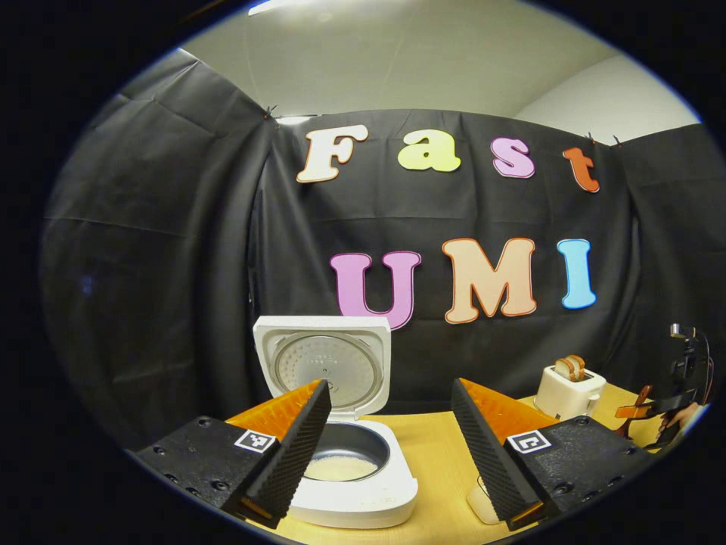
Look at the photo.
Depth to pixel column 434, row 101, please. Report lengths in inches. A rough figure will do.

Maybe 47 inches.

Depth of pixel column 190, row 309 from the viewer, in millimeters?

I'd estimate 540 millimeters.

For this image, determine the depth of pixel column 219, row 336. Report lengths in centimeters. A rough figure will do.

The camera is 63 centimeters from pixel column 219, row 336.

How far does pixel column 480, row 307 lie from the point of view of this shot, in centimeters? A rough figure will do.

Roughly 68 centimeters from the viewpoint.

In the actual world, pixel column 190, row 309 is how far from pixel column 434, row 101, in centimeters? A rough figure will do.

Roughly 182 centimeters in a straight line.

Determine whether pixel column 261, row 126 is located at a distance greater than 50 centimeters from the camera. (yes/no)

Yes

